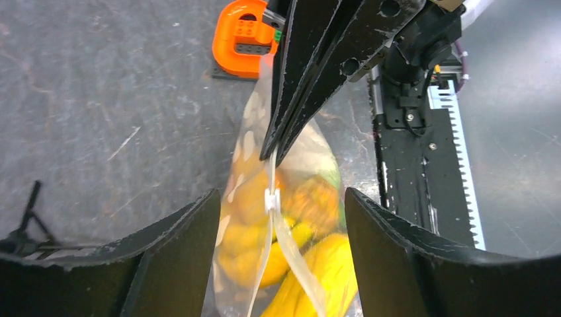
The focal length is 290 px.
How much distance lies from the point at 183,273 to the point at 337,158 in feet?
1.168

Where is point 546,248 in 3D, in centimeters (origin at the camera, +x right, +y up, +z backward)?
(35.4, -12.1, -38.3)

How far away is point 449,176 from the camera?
0.414m

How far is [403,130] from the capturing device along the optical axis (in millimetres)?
437

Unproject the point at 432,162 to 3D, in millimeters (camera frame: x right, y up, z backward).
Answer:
(217, -5, -420)

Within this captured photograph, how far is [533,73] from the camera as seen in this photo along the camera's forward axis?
1.497 feet

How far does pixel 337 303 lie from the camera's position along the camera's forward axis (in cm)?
19.4

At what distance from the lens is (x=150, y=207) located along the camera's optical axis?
0.418 metres

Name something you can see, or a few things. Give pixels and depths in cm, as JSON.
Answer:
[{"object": "orange block", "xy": [244, 36], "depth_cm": 46.1}, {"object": "slider", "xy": [271, 199], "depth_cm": 17.2}]

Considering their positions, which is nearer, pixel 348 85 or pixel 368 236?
pixel 368 236

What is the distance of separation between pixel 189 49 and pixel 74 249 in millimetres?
356

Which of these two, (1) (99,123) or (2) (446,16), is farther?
(1) (99,123)

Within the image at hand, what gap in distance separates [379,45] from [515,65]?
0.484 m

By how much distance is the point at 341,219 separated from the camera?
24.4 centimetres

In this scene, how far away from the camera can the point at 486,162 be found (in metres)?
0.419

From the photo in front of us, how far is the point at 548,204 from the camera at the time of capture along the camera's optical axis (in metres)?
0.399

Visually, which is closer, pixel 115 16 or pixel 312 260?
pixel 312 260

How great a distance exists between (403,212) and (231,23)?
0.400m
